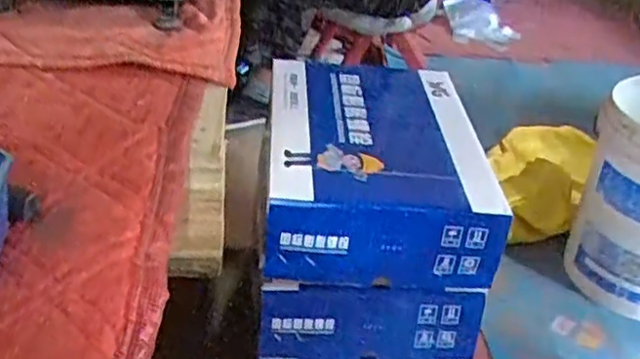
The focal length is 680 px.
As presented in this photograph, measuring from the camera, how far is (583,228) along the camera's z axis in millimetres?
1219

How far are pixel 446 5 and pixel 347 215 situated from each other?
1.959m

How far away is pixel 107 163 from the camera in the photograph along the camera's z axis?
2.060 feet

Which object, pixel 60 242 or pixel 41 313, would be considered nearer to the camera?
pixel 41 313

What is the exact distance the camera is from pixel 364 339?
897 millimetres

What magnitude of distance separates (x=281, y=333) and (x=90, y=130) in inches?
14.37

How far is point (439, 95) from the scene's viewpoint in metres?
1.047

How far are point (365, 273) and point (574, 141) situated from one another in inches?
37.68

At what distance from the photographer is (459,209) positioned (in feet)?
2.616

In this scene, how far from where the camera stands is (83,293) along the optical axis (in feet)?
1.630

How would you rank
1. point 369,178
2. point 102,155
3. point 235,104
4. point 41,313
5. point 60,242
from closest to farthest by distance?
point 41,313
point 60,242
point 102,155
point 369,178
point 235,104

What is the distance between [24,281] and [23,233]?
0.188 feet

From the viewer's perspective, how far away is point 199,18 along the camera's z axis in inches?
37.82

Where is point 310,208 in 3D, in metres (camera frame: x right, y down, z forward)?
(-0.011, 0.033, 0.780)

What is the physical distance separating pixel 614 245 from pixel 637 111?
1.186 feet

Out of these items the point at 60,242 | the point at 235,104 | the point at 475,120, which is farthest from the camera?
the point at 475,120

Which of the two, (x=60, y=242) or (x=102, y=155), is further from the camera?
(x=102, y=155)

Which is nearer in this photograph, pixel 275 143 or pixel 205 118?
pixel 205 118

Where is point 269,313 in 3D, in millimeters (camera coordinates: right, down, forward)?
(-64, 170, 865)

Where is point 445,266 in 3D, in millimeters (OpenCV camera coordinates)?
(153, 106, 829)

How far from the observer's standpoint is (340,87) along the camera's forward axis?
1.023 meters

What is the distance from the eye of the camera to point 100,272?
1.690ft

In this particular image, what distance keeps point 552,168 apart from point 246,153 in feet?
2.569
